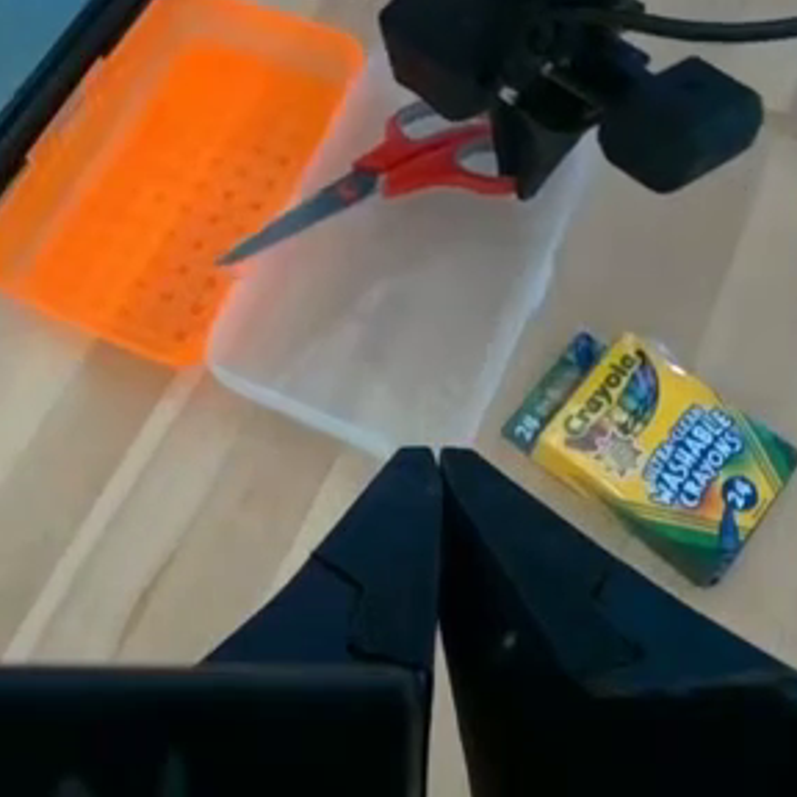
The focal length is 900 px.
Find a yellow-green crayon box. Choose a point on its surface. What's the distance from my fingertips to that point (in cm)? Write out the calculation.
Where the fingertips would meet: pixel (436, 497), depth ≈ 11.0 cm
Yellow-green crayon box: pixel (626, 427), depth ≈ 40.8 cm
Ahead = object depth − fingertip depth = 40.8 − 11.0 = 29.8 cm
Right of the fingertips ≈ 11.4 cm
Down from the fingertips ≈ 2.0 cm
Straight-line distance = √(ahead² + right² + down²) = √(29.8² + 11.4² + 2.0²) = 32.0 cm
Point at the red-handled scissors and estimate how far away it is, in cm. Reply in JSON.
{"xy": [430, 148], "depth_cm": 45.6}
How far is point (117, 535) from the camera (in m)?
0.425
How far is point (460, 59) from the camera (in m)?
0.333
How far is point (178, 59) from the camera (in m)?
0.541
